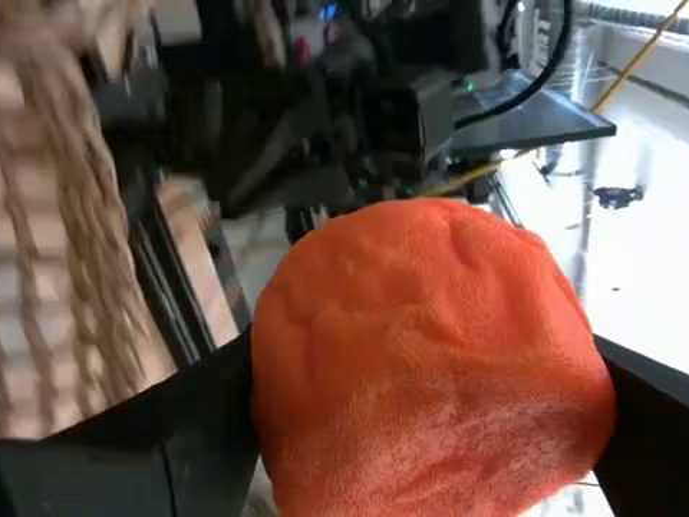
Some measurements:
(1) What's the range from the camera to the point at column 363, row 379? No need to be exact.
Solution: 7 cm
(2) What's the range from the camera to the point at column 485, row 481? No need to be exact.
Solution: 8 cm
(3) What's the range from the camera to the point at column 553, row 453? No need to be exact.
Solution: 8 cm
(4) What's the range from the camera to the point at column 297, row 282? No need to be exact.
Solution: 9 cm
(5) What's the range from the camera to the point at column 662, row 56? No need to be exact.
Solution: 353 cm
(6) What's the range from the camera to the point at column 99, row 348? No need to be exact.
Solution: 22 cm
(7) Find the distance between the point at column 530, row 305 and the camera. No need to be exact.
Solution: 8 cm
(8) If you measured straight from the point at column 485, row 481 to the point at column 297, row 282 with a ruler, what would you get? No need to be exact.
Solution: 5 cm
